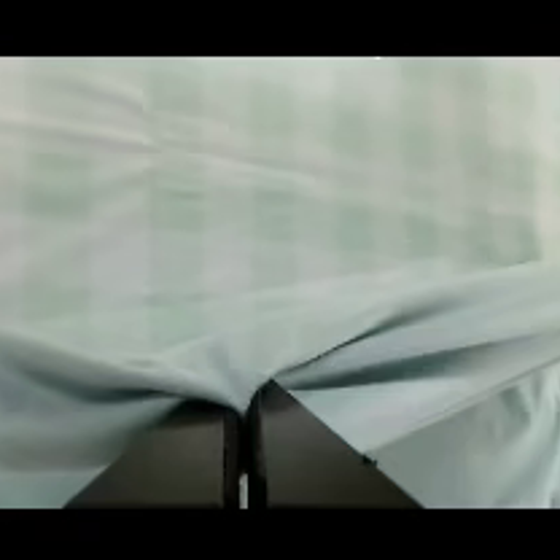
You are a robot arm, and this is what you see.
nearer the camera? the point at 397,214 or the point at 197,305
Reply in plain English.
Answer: From the camera's viewpoint, the closer of the point at 397,214 and the point at 197,305 is the point at 197,305.
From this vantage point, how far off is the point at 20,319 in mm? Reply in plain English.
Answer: The z-distance from the camera to the point at 20,319 is 360 mm.
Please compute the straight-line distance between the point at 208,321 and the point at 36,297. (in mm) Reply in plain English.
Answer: The distance of the point at 208,321 from the point at 36,297 is about 114 mm.
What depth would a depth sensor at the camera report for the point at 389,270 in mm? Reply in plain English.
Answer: From the look of it, the point at 389,270 is 533 mm from the camera.
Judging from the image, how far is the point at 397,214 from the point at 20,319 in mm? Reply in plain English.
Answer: The distance separating the point at 397,214 and the point at 20,319 is roughly 317 mm.
